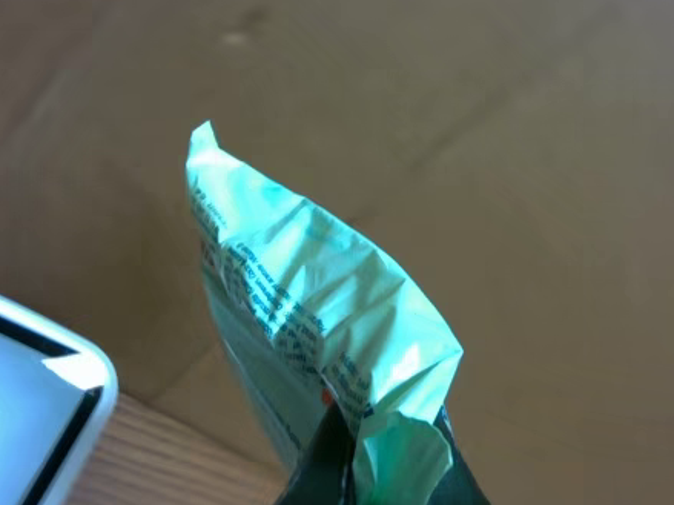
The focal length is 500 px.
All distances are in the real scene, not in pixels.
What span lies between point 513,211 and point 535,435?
21.3cm

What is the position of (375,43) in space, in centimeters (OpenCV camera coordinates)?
(1.8, -9.8, 23.0)

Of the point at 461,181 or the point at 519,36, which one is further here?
the point at 461,181

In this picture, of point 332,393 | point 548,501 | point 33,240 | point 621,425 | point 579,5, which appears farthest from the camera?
point 548,501

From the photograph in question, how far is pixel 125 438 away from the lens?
12.21 inches

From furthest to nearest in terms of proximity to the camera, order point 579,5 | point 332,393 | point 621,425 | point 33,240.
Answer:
point 621,425
point 33,240
point 579,5
point 332,393

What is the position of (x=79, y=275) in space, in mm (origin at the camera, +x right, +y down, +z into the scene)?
(-151, 13, 308)

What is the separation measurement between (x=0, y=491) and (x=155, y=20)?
200mm

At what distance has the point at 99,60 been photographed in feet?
0.791

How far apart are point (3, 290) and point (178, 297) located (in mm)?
101

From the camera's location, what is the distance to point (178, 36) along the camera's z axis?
0.233m

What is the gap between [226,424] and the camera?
14.41 inches

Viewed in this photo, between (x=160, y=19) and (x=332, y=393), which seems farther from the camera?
(x=160, y=19)

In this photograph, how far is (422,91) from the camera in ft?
0.791

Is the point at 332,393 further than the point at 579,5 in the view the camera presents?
No

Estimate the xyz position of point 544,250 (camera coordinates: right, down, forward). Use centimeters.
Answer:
(12.5, -0.1, 29.0)

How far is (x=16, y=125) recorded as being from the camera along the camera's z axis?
0.260 meters

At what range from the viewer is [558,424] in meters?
0.381

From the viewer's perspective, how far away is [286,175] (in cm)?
27.1

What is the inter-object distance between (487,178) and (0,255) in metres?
0.278

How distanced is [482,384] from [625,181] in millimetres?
175

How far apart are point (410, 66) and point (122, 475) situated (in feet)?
0.898

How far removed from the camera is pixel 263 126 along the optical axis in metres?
0.256
